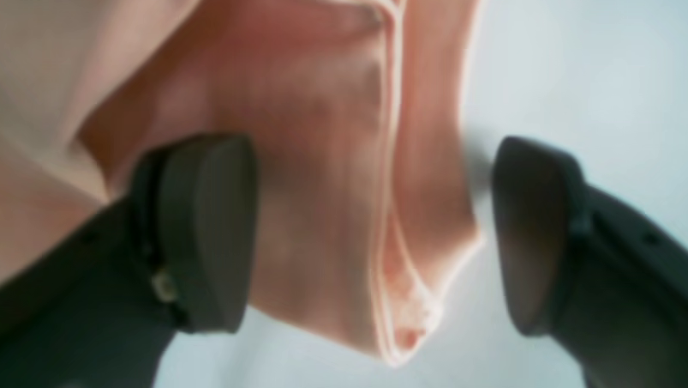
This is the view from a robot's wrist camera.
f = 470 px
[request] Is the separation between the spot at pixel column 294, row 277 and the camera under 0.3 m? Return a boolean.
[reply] True
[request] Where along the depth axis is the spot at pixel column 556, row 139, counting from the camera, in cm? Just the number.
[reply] 12.2
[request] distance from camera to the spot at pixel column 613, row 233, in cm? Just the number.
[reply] 6.9
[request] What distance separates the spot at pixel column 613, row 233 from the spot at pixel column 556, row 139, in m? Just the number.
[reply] 0.059
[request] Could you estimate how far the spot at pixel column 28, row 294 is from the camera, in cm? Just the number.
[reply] 6.5
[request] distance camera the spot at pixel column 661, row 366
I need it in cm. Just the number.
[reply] 6.1
